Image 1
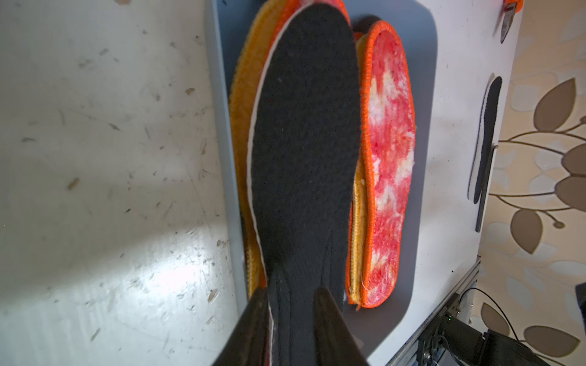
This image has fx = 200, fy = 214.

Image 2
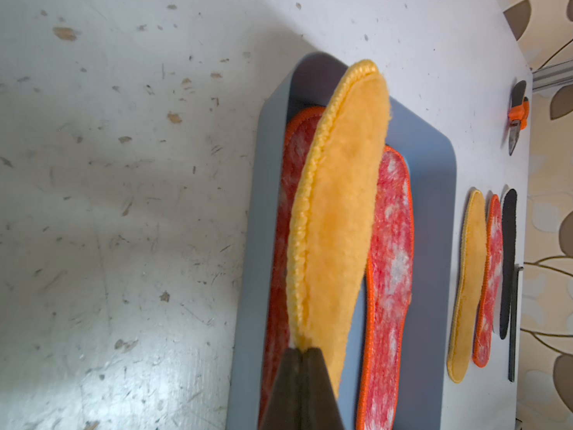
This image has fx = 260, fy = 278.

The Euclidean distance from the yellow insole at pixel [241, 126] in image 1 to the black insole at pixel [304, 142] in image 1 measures 3 centimetres.
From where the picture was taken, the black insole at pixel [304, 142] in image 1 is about 11 centimetres away.
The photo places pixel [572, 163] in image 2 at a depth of 52 centimetres.
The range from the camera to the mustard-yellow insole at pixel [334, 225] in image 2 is 11 centimetres.
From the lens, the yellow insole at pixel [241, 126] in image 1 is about 11 centimetres away.
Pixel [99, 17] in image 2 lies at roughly 11 centimetres from the camera.
